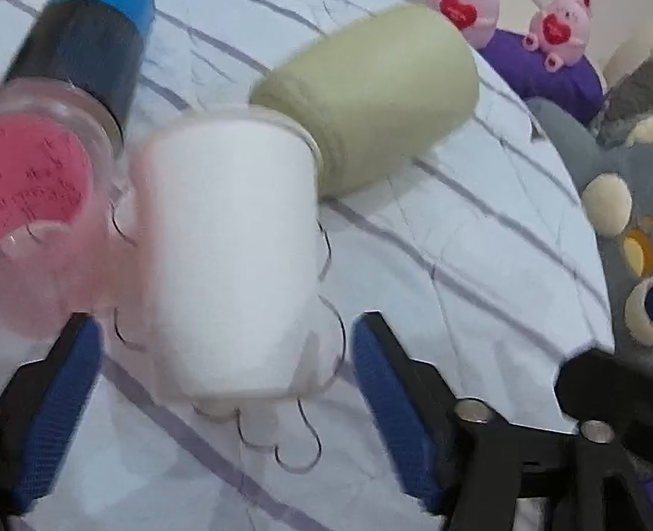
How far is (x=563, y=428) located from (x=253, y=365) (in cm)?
16.2

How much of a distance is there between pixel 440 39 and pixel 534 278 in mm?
131

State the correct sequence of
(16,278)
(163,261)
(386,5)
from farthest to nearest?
(386,5)
(163,261)
(16,278)

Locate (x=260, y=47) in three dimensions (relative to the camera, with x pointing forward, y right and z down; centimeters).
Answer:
(26.9, -3.8, -13.9)

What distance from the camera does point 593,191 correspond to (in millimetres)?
614

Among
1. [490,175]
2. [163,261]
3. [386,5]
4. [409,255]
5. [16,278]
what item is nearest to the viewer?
[16,278]

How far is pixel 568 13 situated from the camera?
2.040 feet

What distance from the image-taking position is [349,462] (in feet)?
0.53

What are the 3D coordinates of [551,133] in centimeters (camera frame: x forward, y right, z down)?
(64.2, 36.3, -18.7)

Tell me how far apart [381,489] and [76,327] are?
12.2 centimetres

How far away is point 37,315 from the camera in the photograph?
0.425 feet

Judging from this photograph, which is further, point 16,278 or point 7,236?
point 7,236

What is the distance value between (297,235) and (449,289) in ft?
0.34

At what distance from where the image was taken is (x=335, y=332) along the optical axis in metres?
0.19

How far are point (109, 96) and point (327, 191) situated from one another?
10.1 centimetres

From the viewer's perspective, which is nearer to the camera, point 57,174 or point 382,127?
point 57,174

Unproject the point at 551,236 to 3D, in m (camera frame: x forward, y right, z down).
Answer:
(0.252, 0.136, -0.013)

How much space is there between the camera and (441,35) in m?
0.20

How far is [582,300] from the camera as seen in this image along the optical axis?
235 millimetres

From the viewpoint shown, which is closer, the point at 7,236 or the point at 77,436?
the point at 77,436

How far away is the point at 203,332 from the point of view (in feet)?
0.39

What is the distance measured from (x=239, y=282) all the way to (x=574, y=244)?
0.733 ft

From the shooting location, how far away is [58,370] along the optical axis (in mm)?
83
